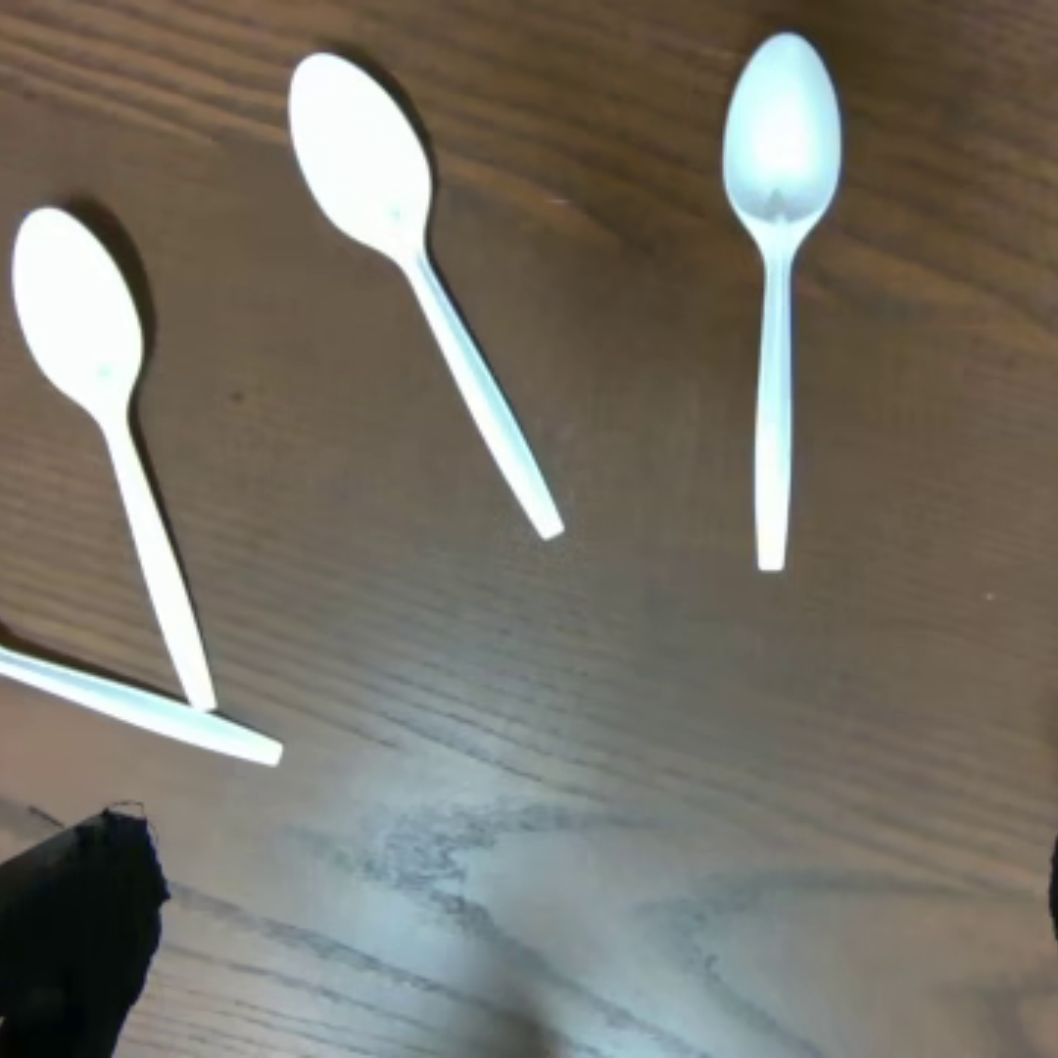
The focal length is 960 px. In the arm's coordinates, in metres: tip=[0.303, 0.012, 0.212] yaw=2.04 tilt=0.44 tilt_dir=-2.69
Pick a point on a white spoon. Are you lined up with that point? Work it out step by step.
White spoon: pixel (74, 307)
Spot straight below the gripper: (586, 622)
Offset right in the image ~ -0.165 m
Offset up in the image ~ 0.101 m
Image right, in the arm's axes = (cos(yaw), sin(yaw)) = (cos(2.04), sin(2.04)) = (-0.452, 0.892)
Image up, in the arm's axes = (-sin(yaw), cos(yaw)) = (-0.892, -0.452)
Move = offset right * image right + offset up * image up = -0.165 * (-0.452, 0.892) + 0.101 * (-0.892, -0.452) = (-0.016, -0.193) m
New position = tip + move = (0.303, 0.012) + (-0.016, -0.193) = (0.287, -0.181) m
Length of the move = sqrt((-0.016)**2 + (-0.193)**2) = 0.194 m
Lined up (within 0.02 m)? 0.194 >= 0.02, so no
